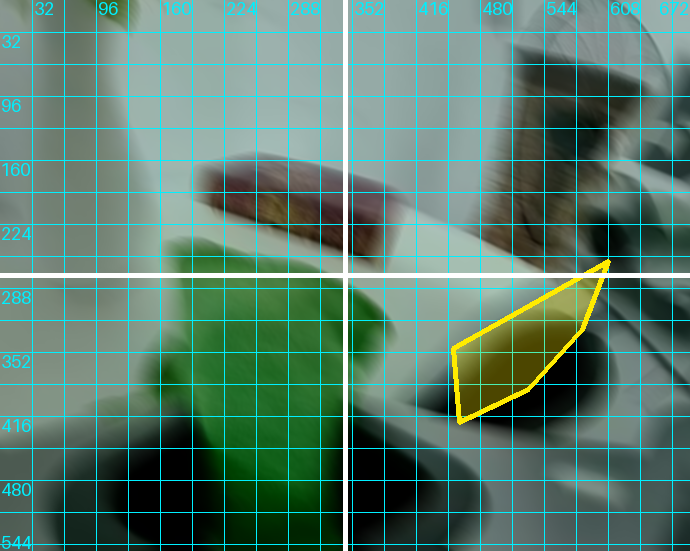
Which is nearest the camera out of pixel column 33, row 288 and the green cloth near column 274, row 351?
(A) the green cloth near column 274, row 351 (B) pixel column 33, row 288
A
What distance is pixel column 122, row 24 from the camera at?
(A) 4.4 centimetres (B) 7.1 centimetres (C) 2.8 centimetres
B
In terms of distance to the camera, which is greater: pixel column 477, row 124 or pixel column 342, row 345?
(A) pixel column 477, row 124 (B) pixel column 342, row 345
A
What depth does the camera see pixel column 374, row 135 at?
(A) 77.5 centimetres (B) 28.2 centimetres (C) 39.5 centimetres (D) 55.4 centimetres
A
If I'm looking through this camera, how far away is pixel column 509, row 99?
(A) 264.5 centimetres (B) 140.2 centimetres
B
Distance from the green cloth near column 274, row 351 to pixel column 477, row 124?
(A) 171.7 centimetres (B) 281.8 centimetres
A
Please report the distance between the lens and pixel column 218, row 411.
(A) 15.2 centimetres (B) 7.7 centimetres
B
